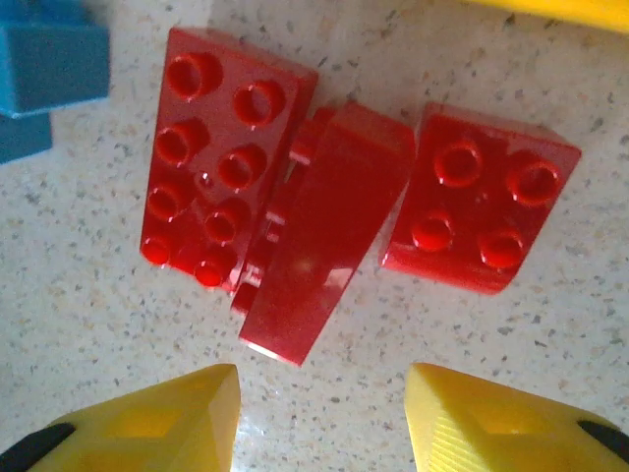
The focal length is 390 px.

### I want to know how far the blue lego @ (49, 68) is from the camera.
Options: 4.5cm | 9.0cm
9.0cm

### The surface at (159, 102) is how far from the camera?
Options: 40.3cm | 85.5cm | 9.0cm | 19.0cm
9.0cm

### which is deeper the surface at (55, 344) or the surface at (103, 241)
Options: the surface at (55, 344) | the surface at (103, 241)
the surface at (55, 344)

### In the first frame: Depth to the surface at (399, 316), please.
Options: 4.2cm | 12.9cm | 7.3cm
12.9cm

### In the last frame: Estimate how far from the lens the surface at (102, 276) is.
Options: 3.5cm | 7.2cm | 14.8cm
14.8cm

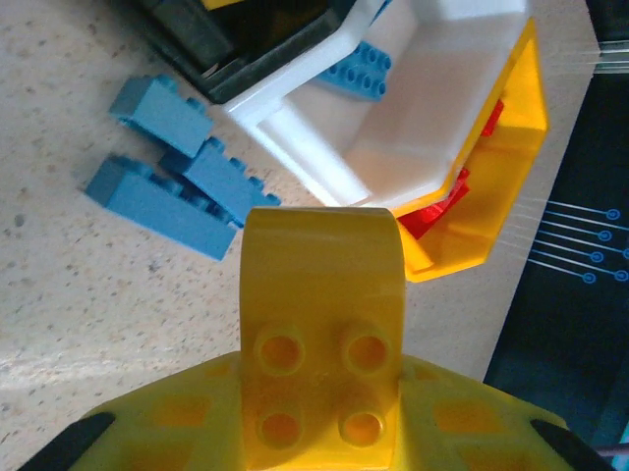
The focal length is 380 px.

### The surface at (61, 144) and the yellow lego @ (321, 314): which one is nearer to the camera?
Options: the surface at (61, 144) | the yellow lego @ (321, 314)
the yellow lego @ (321, 314)

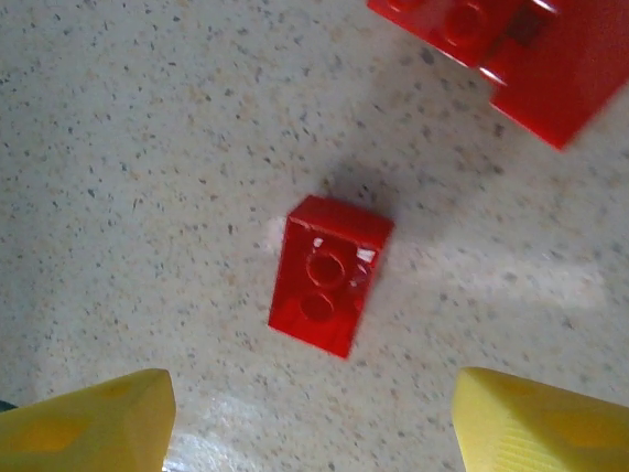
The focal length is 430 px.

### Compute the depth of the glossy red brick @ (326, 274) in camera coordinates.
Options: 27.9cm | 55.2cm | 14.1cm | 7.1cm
14.1cm

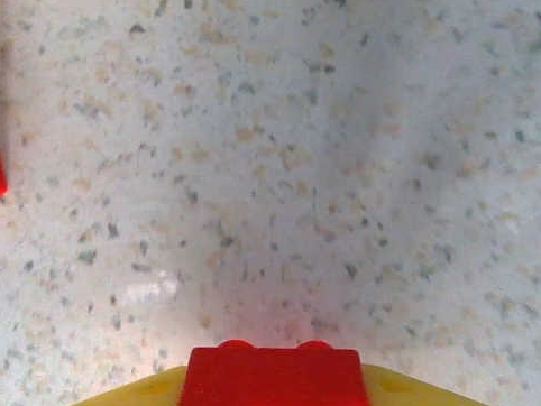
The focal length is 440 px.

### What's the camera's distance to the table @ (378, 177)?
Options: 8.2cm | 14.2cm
8.2cm

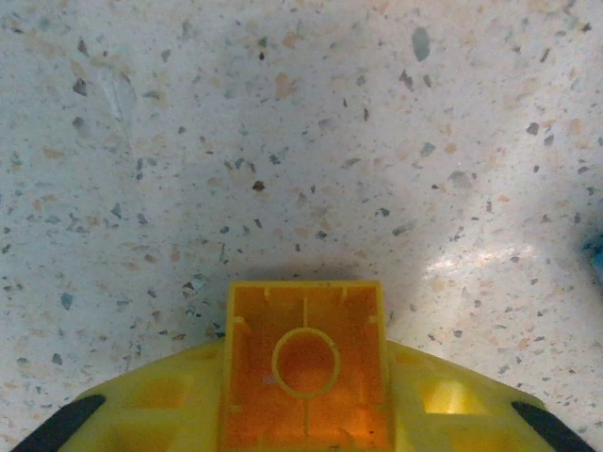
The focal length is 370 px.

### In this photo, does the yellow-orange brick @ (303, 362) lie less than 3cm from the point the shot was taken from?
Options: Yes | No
No

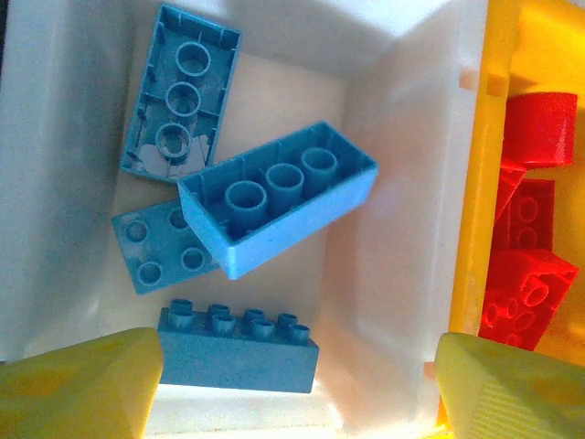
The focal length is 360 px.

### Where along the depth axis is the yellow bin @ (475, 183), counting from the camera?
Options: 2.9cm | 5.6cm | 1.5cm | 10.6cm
10.6cm

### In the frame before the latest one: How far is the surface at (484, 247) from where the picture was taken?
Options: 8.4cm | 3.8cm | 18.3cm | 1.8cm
8.4cm

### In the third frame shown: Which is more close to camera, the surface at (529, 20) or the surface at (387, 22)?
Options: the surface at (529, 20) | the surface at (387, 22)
the surface at (529, 20)

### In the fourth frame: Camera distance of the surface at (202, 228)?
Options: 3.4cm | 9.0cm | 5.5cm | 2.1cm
9.0cm

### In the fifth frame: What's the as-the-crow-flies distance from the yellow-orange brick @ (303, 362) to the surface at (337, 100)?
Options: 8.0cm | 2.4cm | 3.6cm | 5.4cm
5.4cm

